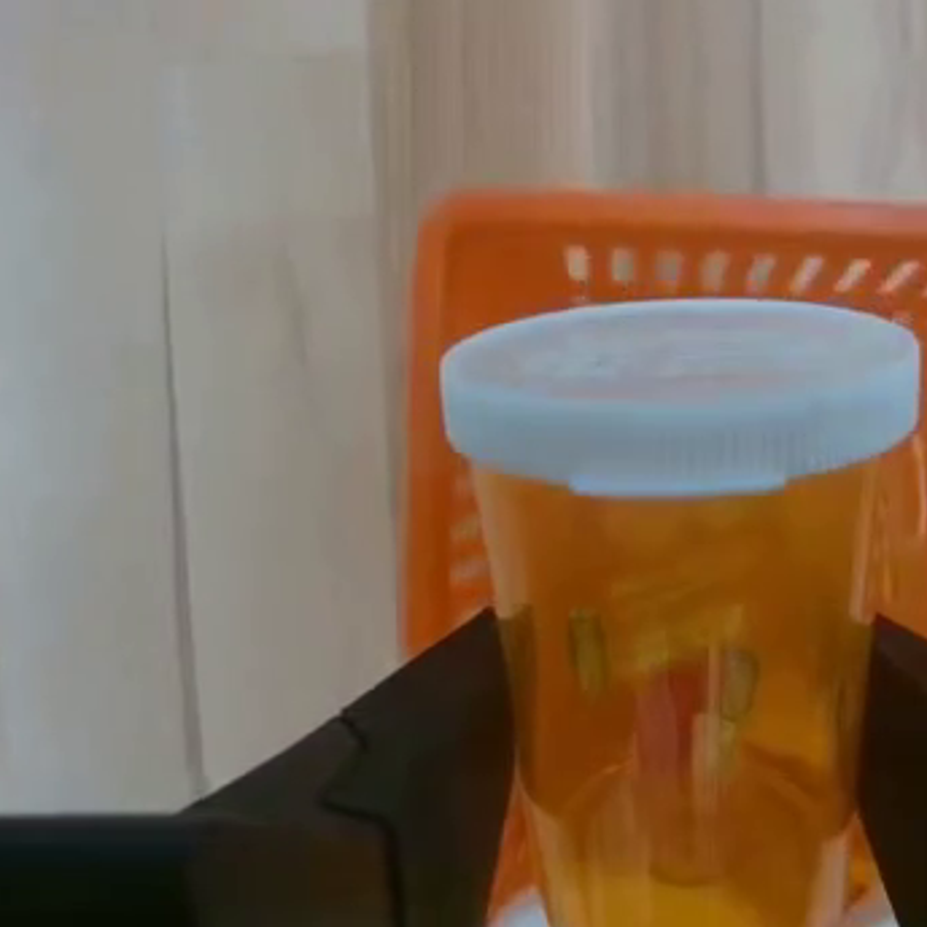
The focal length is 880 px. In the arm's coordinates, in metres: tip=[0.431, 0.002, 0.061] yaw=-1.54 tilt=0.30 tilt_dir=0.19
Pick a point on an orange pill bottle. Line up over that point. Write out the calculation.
Orange pill bottle: at (685, 648)
Spot straight below the gripper: (678, 639)
Offset right in the image ~ -0.001 m
Offset up in the image ~ 0.007 m
Image right, in the arm's axes = (cos(yaw), sin(yaw)) = (cos(-1.54), sin(-1.54)) = (0.031, -1.000)
Image up, in the arm's axes = (-sin(yaw), cos(yaw)) = (1.000, 0.031)
Move = offset right * image right + offset up * image up = -0.001 * (0.031, -1.000) + 0.007 * (1.000, 0.031) = (0.007, 0.001) m
Goal = tip + move = (0.431, 0.002) + (0.007, 0.001) = (0.438, 0.003) m
Length of the move = sqrt(0.007**2 + 0.001**2) = 0.007 m
Lined up to begin with (within 0.02 m)? 0.007 < 0.02, so yes
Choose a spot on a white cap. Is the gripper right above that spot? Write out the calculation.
White cap: at (677, 392)
Spot straight below the gripper: (678, 639)
Offset right in the image ~ -0.002 m
Offset up in the image ~ 0.029 m
Image right, in the arm's axes = (cos(yaw), sin(yaw)) = (cos(-1.54), sin(-1.54)) = (0.031, -1.000)
Image up, in the arm's axes = (-sin(yaw), cos(yaw)) = (1.000, 0.031)
Move = offset right * image right + offset up * image up = -0.002 * (0.031, -1.000) + 0.029 * (1.000, 0.031) = (0.029, 0.003) m
Goal = tip + move = (0.431, 0.002) + (0.029, 0.003) = (0.460, 0.005) m
Length of the move = sqrt(0.029**2 + 0.003**2) = 0.029 m
Lined up (within 0.02 m)? 0.029 >= 0.02, so no
